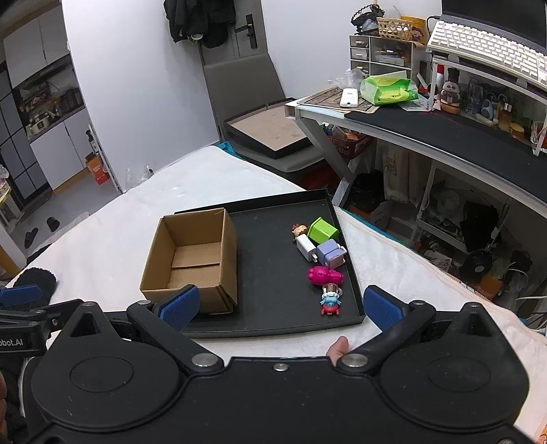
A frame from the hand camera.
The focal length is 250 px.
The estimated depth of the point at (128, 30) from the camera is 1.084 metres.
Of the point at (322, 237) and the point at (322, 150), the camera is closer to the point at (322, 237).
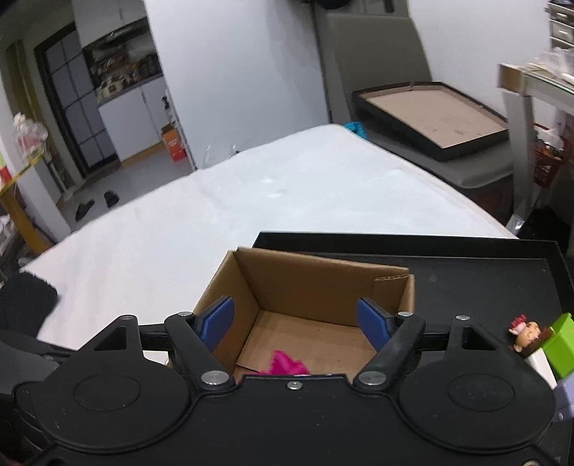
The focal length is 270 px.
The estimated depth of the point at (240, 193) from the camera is 0.512 metres.
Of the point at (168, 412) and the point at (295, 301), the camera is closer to the point at (168, 412).
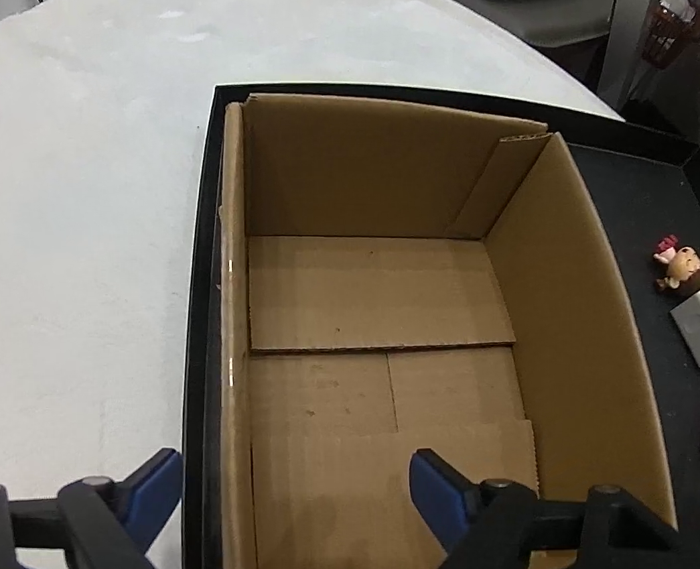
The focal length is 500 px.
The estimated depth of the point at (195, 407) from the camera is 0.217 metres.
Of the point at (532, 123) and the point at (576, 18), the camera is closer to the point at (532, 123).
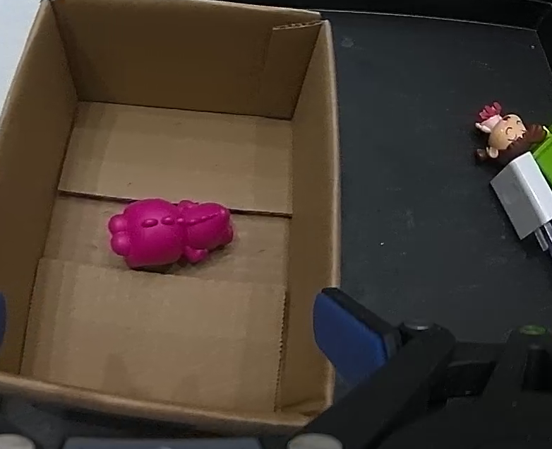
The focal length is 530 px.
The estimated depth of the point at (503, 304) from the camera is 0.319 metres.
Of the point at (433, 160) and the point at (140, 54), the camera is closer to the point at (140, 54).
